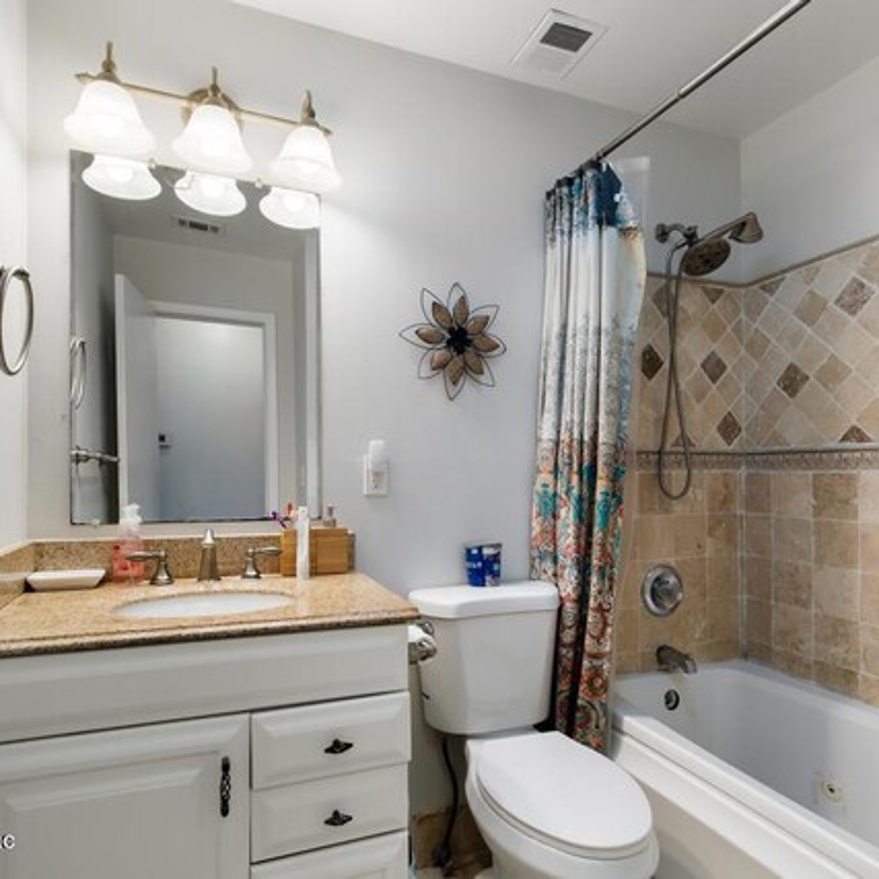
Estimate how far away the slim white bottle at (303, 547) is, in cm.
159.0
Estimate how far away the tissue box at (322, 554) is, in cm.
164.9
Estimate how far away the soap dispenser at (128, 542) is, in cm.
150.1
